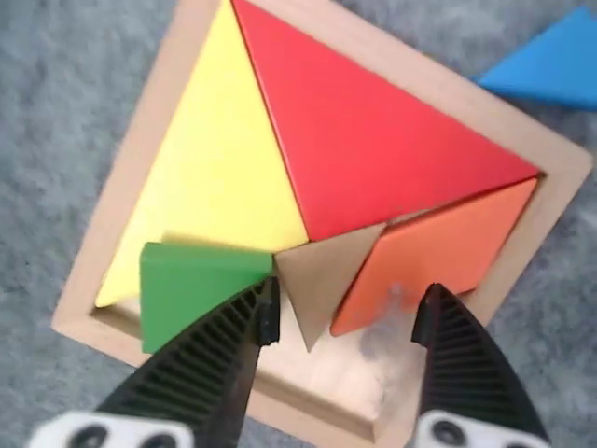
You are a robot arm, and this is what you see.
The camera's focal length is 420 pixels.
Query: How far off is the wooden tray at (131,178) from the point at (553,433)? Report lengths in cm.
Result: That's roughly 16.6 centimetres.
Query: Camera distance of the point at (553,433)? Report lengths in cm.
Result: I'd say 15.0 centimetres.
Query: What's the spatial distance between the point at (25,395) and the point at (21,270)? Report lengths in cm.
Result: It's about 4.6 centimetres.
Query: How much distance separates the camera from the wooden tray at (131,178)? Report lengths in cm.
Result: Close to 12.0 centimetres.
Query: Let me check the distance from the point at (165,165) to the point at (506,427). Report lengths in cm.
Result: I'd say 10.2 centimetres.
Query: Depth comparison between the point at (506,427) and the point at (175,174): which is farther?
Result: The point at (175,174).
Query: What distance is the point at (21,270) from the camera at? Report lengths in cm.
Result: The depth is 13.4 centimetres.
